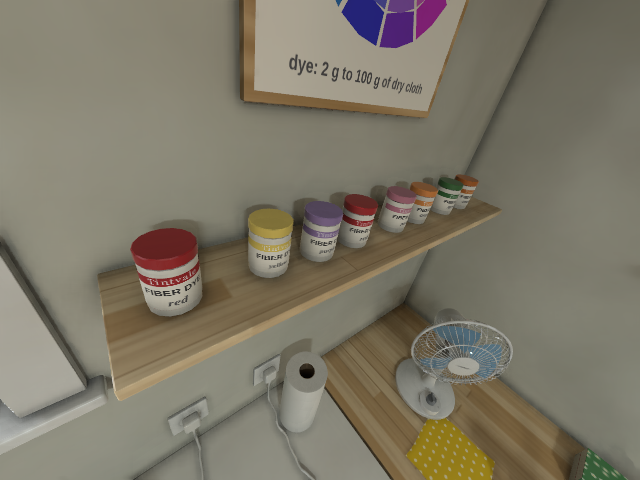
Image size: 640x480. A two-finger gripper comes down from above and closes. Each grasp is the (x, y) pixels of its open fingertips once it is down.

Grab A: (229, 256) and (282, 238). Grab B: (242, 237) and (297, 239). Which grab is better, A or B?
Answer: B

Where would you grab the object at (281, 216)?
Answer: [[241, 235], [298, 239]]

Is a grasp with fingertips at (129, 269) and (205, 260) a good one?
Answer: Yes

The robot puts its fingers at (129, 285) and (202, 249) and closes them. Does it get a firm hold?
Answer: Yes

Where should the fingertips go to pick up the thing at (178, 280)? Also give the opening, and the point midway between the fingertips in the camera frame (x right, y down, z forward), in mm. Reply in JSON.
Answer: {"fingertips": [[124, 274], [208, 257]], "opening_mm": 83, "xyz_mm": [-170, 29, 287]}

